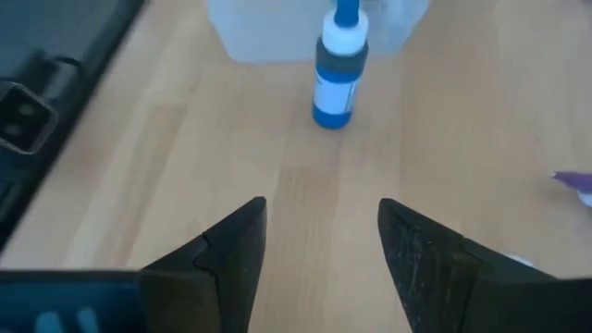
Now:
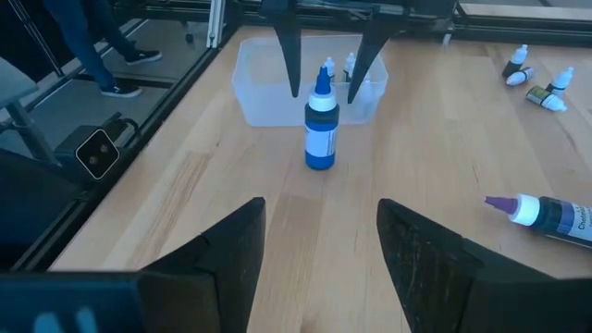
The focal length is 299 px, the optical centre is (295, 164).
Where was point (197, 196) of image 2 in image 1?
[171, 170]
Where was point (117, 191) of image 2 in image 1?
[63, 164]
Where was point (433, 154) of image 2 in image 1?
[482, 101]
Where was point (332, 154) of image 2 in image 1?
[350, 109]
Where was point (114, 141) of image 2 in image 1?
[41, 95]
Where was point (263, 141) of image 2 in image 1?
[254, 83]
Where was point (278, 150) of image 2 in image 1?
[276, 97]
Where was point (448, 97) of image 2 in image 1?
[504, 12]
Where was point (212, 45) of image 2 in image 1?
out of view
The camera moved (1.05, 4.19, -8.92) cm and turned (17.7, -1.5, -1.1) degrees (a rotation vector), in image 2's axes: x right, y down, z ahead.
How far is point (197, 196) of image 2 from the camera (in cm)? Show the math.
In image 1: (171, 170)
Lens distortion: small
Without the rotation = (171, 170) rotated by (-17.7, 1.5, 1.1) degrees = (173, 263)
Disparity in y = 263 - 196 = 67 px
Pixels from centre = 263 - 164 = 99 px
Depth = (focal length * move down - pixels from centre * move ahead) / disparity = (299 * 4.19 - 99 * (-8.92)) / 67 = (1252.81 - (-883.08)) / 67 = 2135.89 / 67 = 31.9 cm
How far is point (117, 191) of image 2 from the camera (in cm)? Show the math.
In image 1: (63, 164)
Lens distortion: small
Without the rotation = (63, 164) rotated by (-17.7, 1.5, 1.1) degrees = (64, 254)
Disparity in y = 254 - 191 = 63 px
Pixels from centre = 254 - 164 = 90 px
Depth = (focal length * move down - pixels from centre * move ahead) / disparity = (299 * 4.19 - 90 * (-8.92)) / 63 = (1252.81 - (-802.8)) / 63 = 2055.61 / 63 = 32.6 cm
